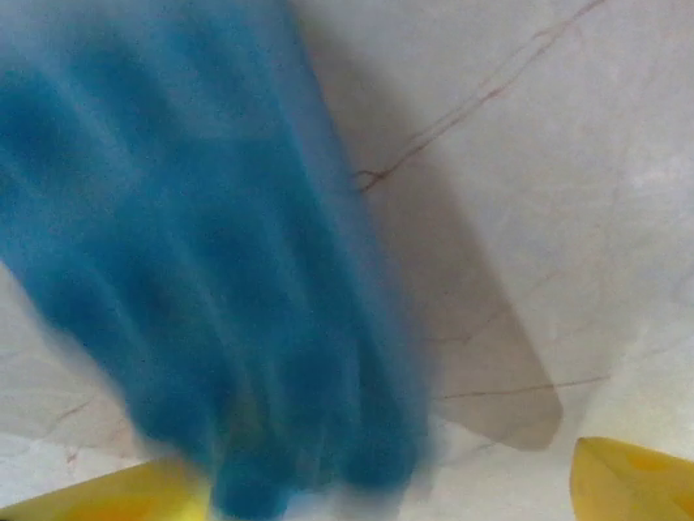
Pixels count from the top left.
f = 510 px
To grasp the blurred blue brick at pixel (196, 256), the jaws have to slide left.
